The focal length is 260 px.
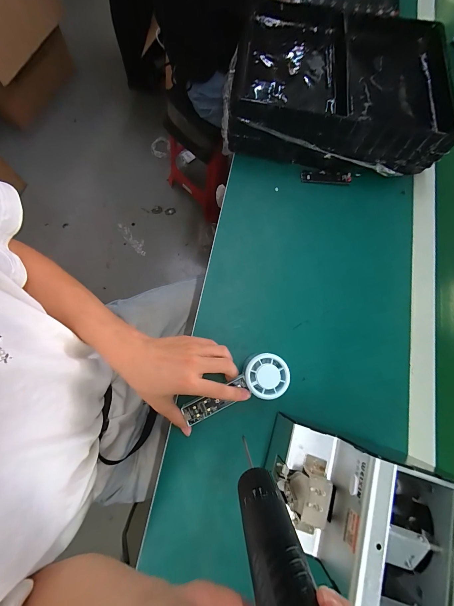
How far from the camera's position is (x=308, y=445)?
0.319 metres

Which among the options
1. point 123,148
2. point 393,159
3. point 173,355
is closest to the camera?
point 173,355

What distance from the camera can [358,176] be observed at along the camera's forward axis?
497 millimetres

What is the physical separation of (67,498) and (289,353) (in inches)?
13.42

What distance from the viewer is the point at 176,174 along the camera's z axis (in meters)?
1.193

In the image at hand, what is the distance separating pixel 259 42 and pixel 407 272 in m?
0.536

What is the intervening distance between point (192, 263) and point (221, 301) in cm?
78.7

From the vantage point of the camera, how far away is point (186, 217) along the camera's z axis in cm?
123.8

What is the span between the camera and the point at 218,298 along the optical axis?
0.439m

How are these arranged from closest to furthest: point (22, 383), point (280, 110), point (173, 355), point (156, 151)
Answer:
point (22, 383) → point (173, 355) → point (280, 110) → point (156, 151)

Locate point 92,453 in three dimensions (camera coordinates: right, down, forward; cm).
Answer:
(-19.7, 21.9, 38.6)

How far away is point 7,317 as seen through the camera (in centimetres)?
24.6

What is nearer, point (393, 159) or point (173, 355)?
point (173, 355)

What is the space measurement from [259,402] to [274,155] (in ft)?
1.430

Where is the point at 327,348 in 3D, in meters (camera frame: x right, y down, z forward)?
(0.161, 0.071, 0.433)

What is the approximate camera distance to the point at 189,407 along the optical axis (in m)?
0.358

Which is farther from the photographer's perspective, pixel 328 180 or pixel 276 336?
pixel 328 180

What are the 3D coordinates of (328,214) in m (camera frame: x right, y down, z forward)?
(0.185, -0.162, 0.483)

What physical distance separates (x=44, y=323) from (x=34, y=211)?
3.902 ft

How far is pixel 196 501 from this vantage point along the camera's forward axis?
0.363 metres

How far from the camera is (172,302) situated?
0.622m

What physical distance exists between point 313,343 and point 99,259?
1036mm

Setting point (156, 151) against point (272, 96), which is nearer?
point (272, 96)
